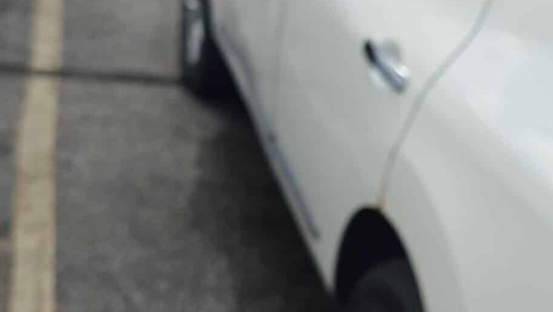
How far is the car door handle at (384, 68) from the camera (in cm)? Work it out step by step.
Opposite edges: (374, 40), (400, 94)
True span ≈ 11.3 cm
Apparent span = √((400 − 374)² + (94 − 40)²) = 60 px
Focal length ≈ 1030 px
Depth = focal length × true span ÷ apparent span = 1030 × 11.3 ÷ 60 = 194.0 cm
